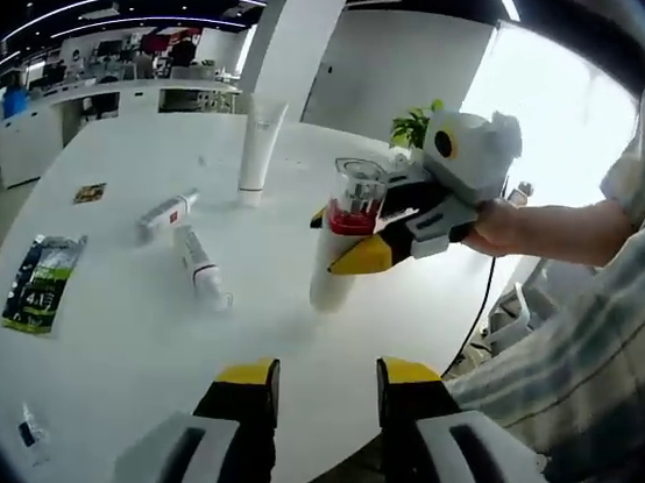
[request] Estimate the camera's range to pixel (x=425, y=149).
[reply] about 20.3 cm
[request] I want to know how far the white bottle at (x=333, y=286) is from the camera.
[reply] about 21.7 cm
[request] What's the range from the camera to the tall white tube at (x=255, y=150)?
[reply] about 34.6 cm
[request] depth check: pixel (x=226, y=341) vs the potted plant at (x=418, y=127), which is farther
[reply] the potted plant at (x=418, y=127)
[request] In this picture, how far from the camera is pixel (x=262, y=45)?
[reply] about 200.2 cm
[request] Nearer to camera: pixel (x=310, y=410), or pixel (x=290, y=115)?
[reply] pixel (x=310, y=410)
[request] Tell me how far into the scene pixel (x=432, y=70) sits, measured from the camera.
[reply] about 194.2 cm
